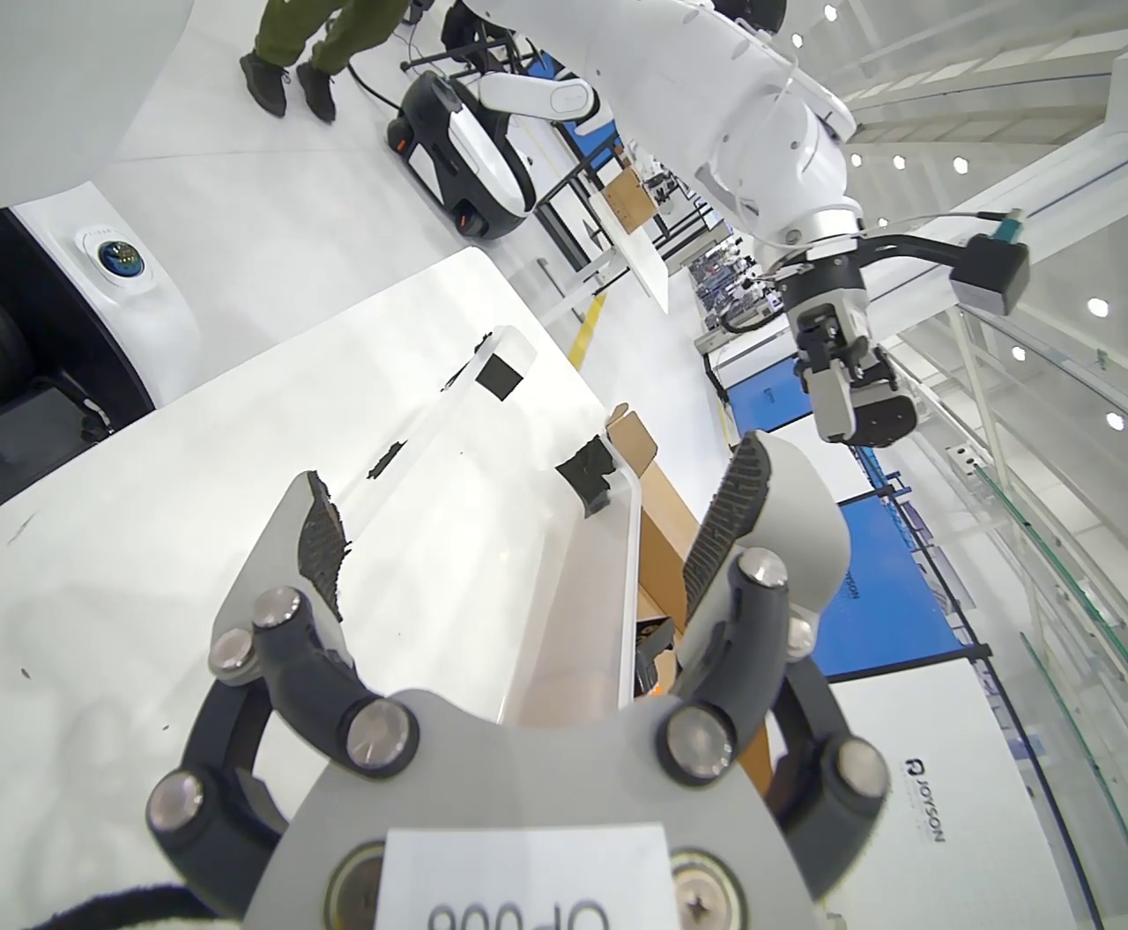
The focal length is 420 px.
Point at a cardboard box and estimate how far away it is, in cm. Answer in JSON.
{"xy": [628, 198], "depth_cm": 149.3}
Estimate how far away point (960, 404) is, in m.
4.675
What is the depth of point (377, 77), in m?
2.017
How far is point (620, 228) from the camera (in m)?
1.535
